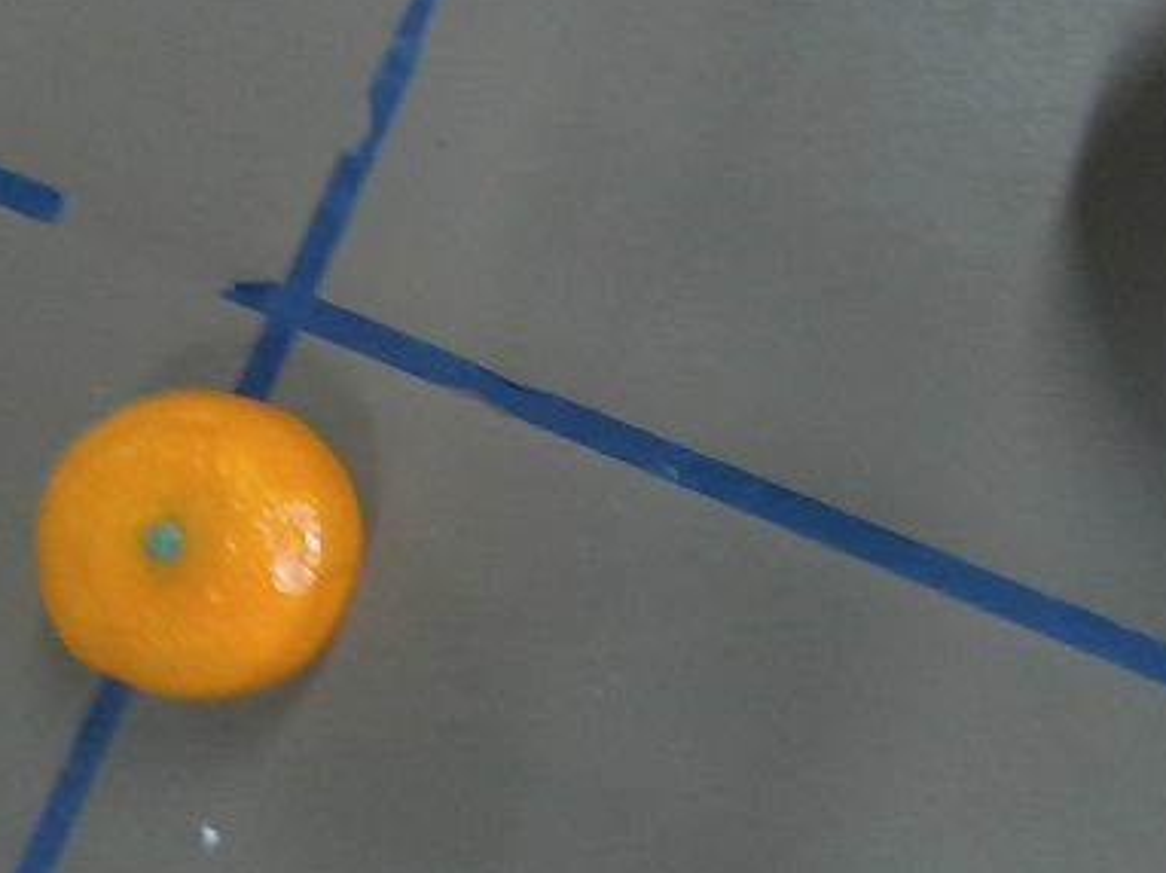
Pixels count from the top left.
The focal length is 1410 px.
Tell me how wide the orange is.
To grasp the orange, the gripper must open about 7.4 centimetres.
